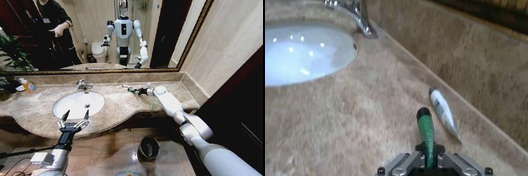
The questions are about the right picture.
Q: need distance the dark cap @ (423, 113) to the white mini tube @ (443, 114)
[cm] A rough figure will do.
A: 5 cm
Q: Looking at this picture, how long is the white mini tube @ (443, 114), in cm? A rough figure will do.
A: 10 cm
